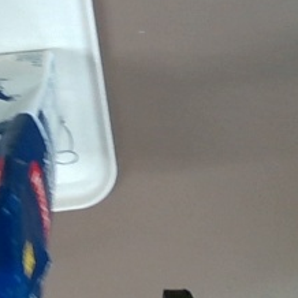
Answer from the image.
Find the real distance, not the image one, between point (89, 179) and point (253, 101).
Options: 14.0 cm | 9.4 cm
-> 14.0 cm
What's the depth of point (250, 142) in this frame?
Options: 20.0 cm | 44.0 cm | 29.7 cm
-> 44.0 cm
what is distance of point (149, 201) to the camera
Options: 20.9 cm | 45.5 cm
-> 45.5 cm
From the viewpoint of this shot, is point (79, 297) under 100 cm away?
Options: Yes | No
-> Yes
